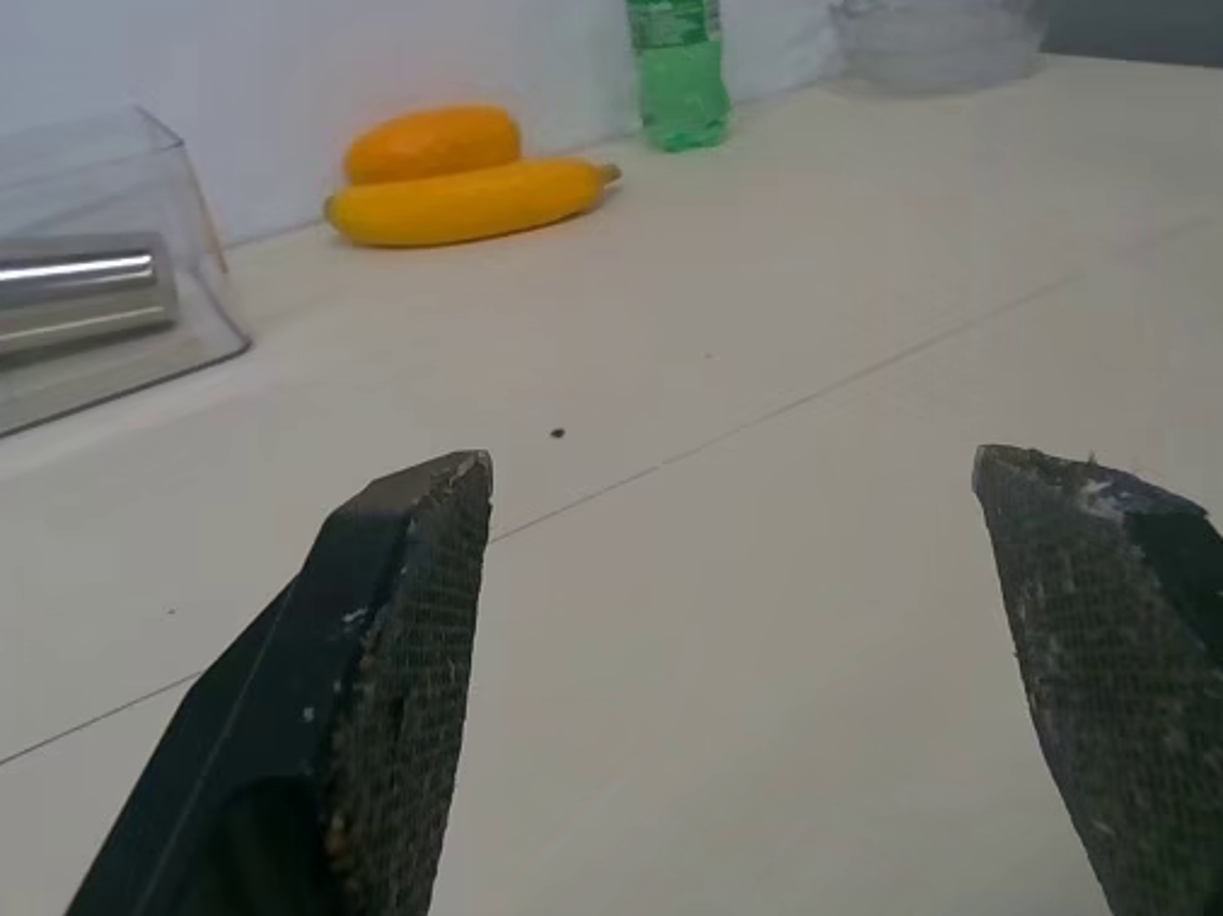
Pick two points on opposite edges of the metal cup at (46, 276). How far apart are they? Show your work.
True size ≈ 5.0 cm
Endpoints: (43, 237), (54, 348)
Size in the image = sqrt((54 - 43)^2 + (348 - 237)^2) = 112 px
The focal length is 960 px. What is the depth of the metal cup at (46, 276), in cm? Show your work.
Depth = focal length * true size / size in the image = 960 * 5.0 / 112 = 42.9 cm
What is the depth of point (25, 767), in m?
0.221
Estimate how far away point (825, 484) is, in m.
0.277
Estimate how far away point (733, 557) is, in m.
0.254
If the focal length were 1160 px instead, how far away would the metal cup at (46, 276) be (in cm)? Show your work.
Depth = focal length * true size / size in the image = 1160 * 5.0 / 112 = 51.8 cm
